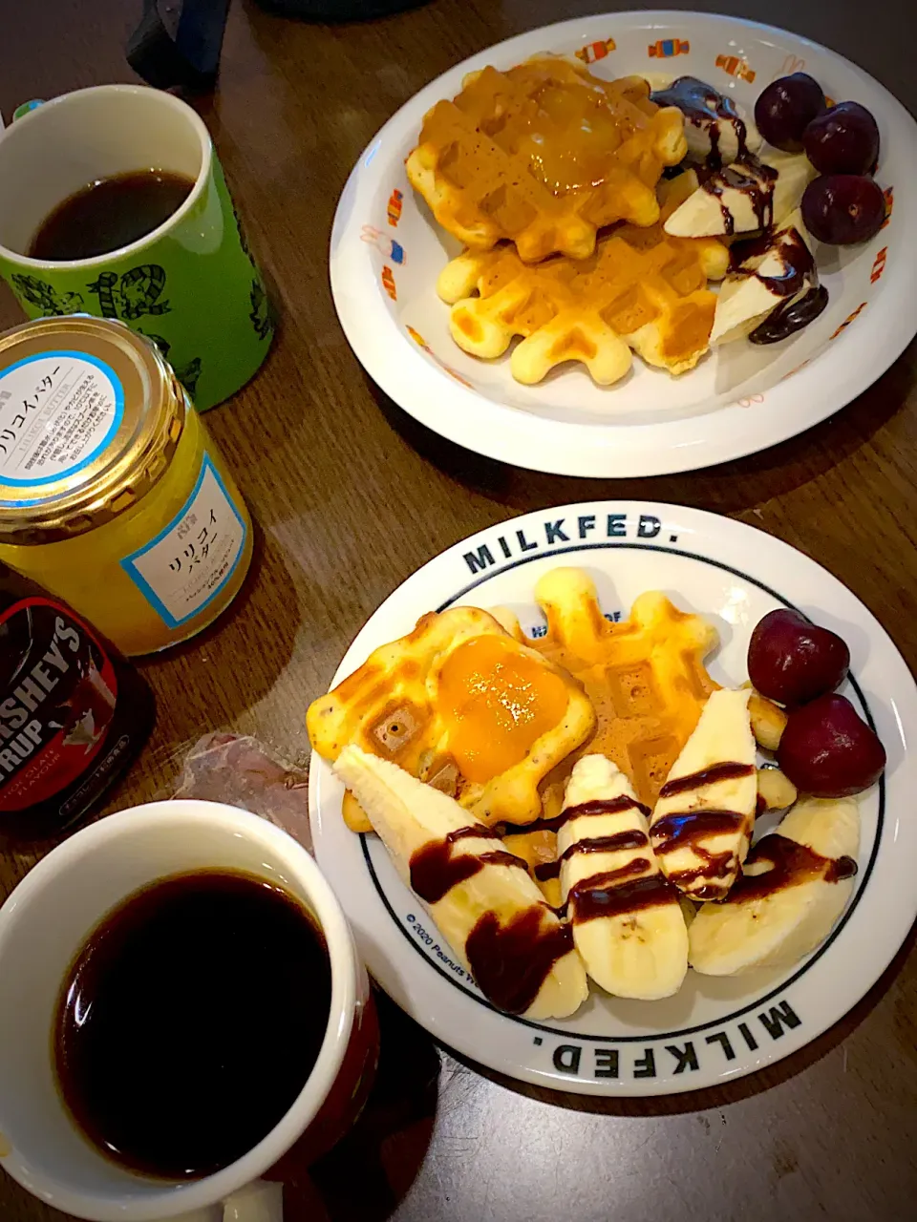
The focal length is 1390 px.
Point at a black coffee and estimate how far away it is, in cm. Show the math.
Position in the image: (191, 1021)
Edge pixels: (117, 1161), (266, 882)
Size in pixels = sqrt((266 - 117)^2 + (1161 - 882)^2) = 316 px
True size: about 7.7 cm
Distance from the camera = focal length * true size / size in pixels = 1390 * 7.7 / 316 = 33.9 cm
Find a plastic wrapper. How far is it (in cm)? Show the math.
Position in the image: (247, 781)
Edge pixels: (188, 753), (309, 811)
Size in pixels = sqrt((309 - 188)^2 + (811 - 753)^2) = 134 px
True size: about 4.0 cm
Distance from the camera = focal length * true size / size in pixels = 1390 * 4.0 / 134 = 41.5 cm
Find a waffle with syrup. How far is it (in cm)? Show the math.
Position in the image: (590, 301)
Edge pixels: (449, 321), (728, 269)
Size in pixels = sqrt((728 - 449)^2 + (321 - 269)^2) = 284 px
True size: about 9.7 cm
Distance from the camera = focal length * true size / size in pixels = 1390 * 9.7 / 284 = 47.5 cm
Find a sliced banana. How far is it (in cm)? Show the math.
Position in the image: (472, 894)
Edge pixels: (350, 747), (572, 1011)
Size in pixels = sqrt((572 - 350)^2 + (1011 - 747)^2) = 345 px
True size: about 8.9 cm
Distance from the camera = focal length * true size / size in pixels = 1390 * 8.9 / 345 = 35.9 cm
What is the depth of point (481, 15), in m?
0.579
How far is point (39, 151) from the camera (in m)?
0.446
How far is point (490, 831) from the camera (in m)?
0.371
